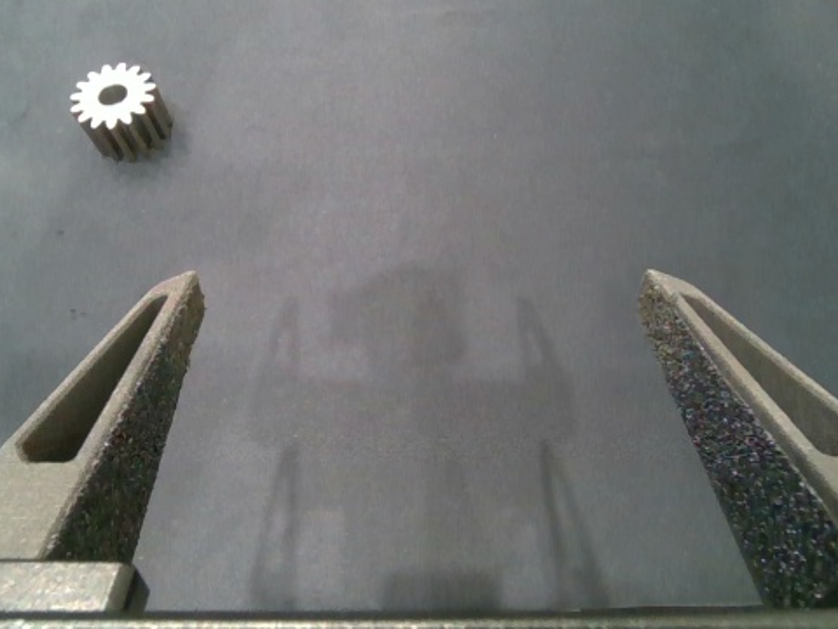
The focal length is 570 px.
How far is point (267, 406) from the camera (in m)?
0.232
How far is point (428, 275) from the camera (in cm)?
25.3
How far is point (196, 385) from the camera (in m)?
0.236
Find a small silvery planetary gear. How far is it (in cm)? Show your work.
Position in the image: (121, 112)
Endpoints: (99, 70), (141, 154)
Span in the image = sqrt((141 - 99)^2 + (154 - 70)^2) = 94 px
True span: about 4.5 cm
Distance from the camera = focal length * true span / span in the image = 570 * 4.5 / 94 = 27.3 cm
